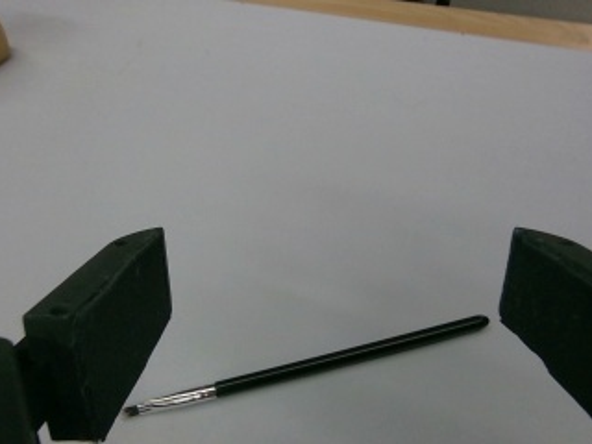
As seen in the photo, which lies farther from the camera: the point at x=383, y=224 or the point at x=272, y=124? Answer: the point at x=272, y=124
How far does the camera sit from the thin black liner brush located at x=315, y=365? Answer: 0.159 metres
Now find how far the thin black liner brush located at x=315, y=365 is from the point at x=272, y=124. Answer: 0.158 metres
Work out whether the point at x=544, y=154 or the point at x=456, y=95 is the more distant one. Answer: the point at x=456, y=95
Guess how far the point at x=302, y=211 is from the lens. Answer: 0.212 metres
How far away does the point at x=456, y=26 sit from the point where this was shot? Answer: 0.374 metres
